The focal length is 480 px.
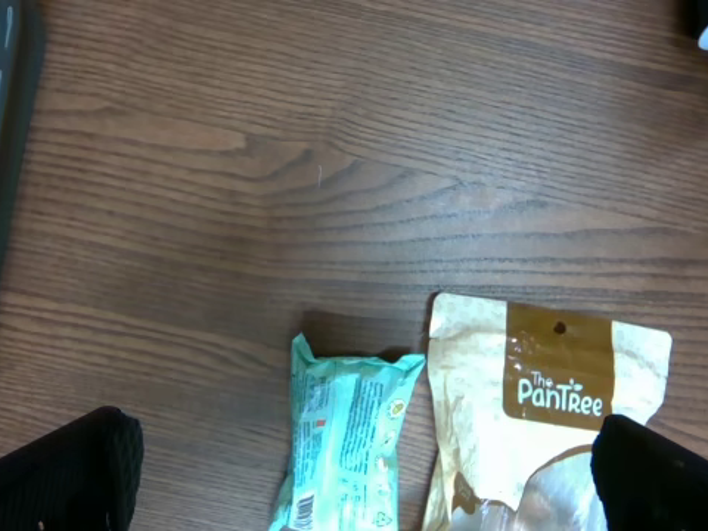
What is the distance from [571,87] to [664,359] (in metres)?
0.178

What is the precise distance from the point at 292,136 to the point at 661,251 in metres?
0.239

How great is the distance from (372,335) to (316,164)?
0.360 ft

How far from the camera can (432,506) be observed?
11.67 inches

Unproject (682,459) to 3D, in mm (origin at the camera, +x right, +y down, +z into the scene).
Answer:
(51, 30, 72)

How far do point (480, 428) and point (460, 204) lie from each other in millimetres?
131

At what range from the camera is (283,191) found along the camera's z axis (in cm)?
29.0

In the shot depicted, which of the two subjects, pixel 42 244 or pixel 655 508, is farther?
pixel 42 244

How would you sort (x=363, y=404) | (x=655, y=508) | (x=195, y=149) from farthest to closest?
(x=195, y=149)
(x=363, y=404)
(x=655, y=508)

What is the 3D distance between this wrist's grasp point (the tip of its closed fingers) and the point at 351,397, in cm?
17.7

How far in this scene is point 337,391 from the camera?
0.266 meters

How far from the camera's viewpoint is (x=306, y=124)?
28.8cm

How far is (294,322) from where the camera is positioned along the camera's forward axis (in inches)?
11.64

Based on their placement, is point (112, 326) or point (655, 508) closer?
point (655, 508)

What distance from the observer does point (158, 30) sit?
0.284 metres

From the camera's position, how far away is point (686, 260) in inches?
11.55

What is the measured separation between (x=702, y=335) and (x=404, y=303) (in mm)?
191

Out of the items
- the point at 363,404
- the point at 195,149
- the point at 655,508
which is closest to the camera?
the point at 655,508

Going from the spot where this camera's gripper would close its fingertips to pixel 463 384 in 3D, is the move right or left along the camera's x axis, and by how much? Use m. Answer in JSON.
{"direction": "right", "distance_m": 0.062}

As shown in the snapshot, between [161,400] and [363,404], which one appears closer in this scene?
[363,404]

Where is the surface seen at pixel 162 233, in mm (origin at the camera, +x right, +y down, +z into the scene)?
(-116, -19, 292)

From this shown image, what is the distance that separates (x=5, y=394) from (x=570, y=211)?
0.367 meters

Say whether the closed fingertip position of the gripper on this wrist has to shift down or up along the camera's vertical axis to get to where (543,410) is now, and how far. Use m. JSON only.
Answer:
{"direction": "down", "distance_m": 0.048}

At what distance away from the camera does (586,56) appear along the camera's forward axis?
0.286 metres

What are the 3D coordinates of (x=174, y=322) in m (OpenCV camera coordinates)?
(-0.110, 0.035, 0.295)

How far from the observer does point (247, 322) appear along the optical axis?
0.296 metres

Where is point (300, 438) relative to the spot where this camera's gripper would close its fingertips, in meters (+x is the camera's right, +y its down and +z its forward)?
(-0.031, 0.064, 0.177)
